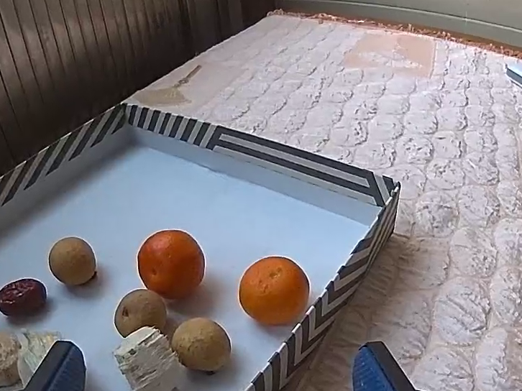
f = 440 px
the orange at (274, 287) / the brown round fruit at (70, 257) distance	10.9cm
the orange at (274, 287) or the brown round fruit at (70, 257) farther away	the brown round fruit
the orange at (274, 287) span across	3.2cm
